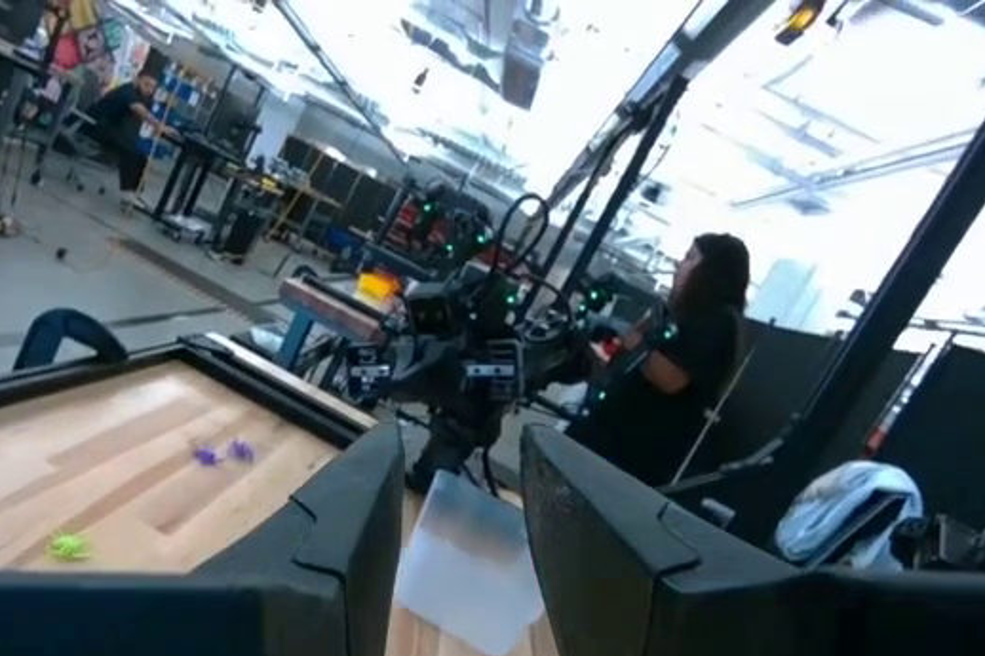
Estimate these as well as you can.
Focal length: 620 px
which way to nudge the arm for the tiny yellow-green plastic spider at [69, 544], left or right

Left.

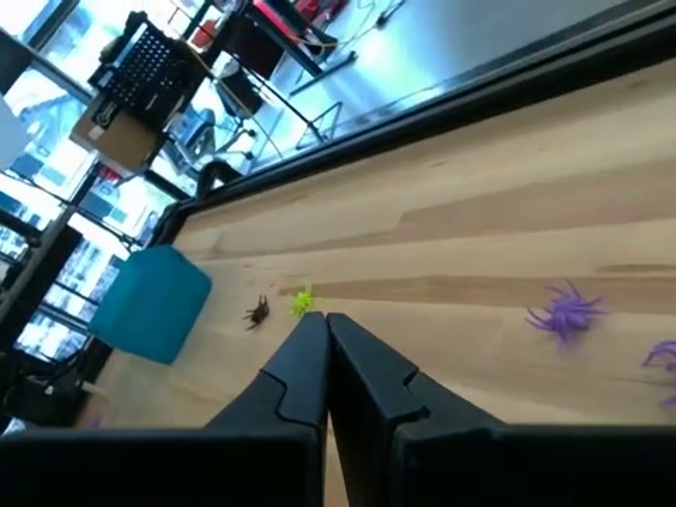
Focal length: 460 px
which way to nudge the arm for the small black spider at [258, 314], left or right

Left.

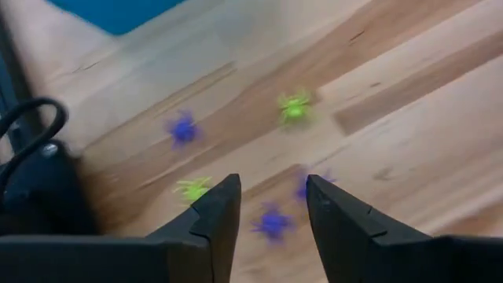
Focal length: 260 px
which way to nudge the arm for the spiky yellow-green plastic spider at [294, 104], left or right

Right.

